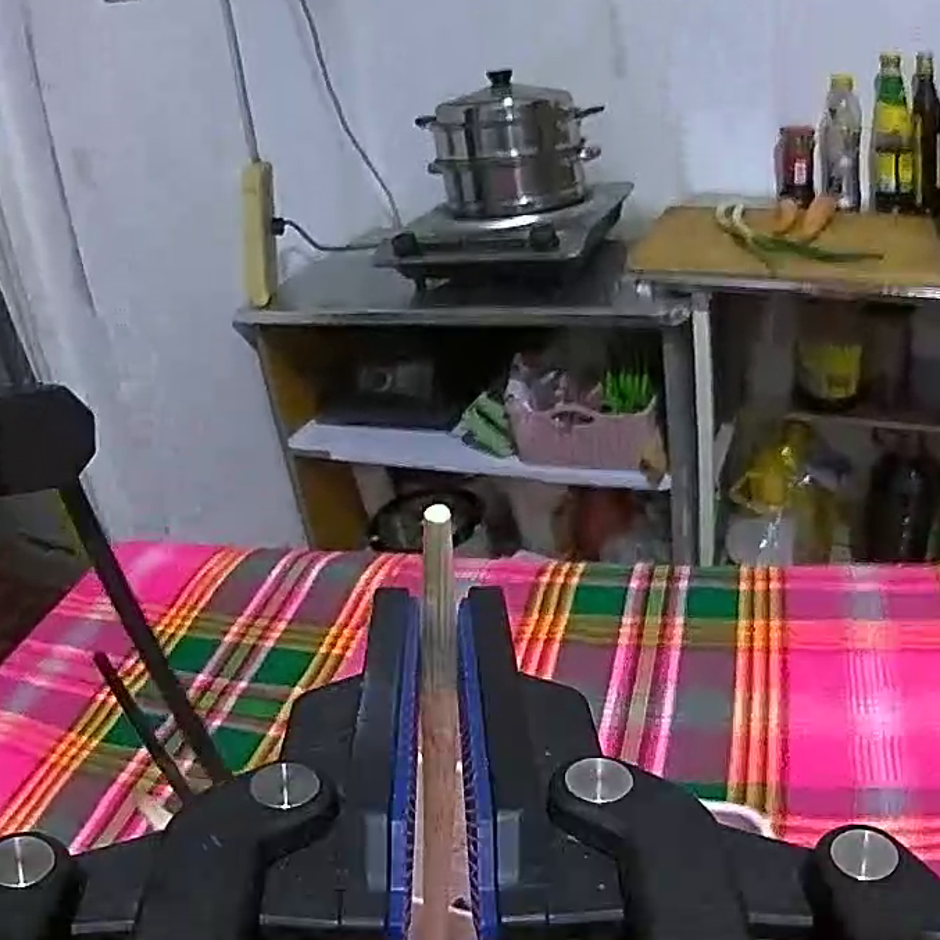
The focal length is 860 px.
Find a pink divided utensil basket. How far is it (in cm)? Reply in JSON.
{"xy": [554, 438], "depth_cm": 126.6}
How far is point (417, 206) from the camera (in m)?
1.724
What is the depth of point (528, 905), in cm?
6.7
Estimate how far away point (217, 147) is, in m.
1.311
